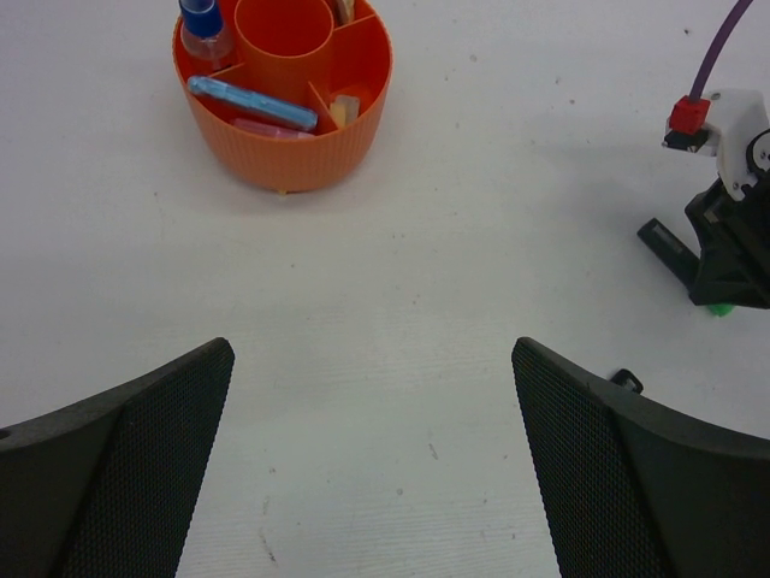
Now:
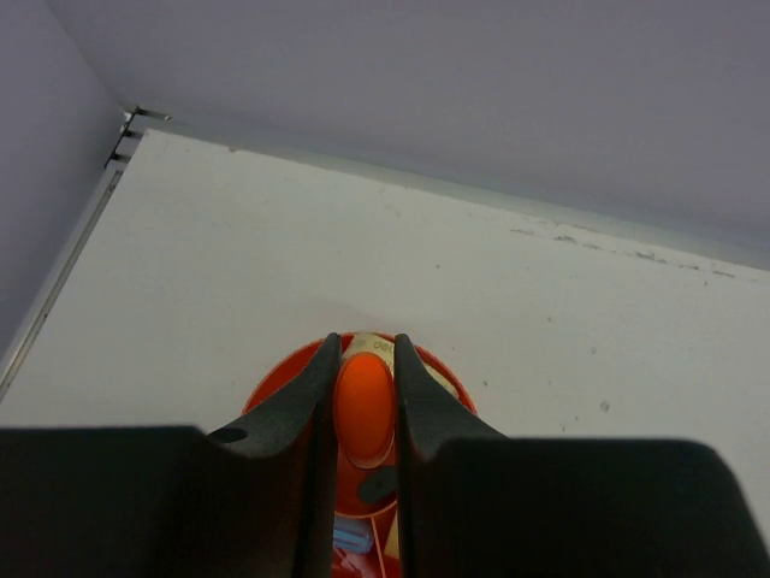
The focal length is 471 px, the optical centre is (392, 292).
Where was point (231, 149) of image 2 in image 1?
out of view
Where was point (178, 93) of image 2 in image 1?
out of view
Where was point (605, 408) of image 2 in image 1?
[474, 59]
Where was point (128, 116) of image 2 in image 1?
out of view
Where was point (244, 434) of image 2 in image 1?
on the gripper
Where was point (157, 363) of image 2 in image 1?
[68, 93]
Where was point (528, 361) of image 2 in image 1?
[406, 37]
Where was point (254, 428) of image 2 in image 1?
on the gripper
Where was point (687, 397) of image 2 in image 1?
[531, 43]
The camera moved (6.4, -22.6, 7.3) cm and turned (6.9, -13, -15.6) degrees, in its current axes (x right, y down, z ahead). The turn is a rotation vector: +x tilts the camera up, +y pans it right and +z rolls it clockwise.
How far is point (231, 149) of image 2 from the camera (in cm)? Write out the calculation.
Same point in image 1: out of view, so can't triangulate
Depth ≈ 45.8 cm
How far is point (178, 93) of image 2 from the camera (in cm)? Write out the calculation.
Same point in image 1: out of view, so can't triangulate
Depth ≈ 44.1 cm
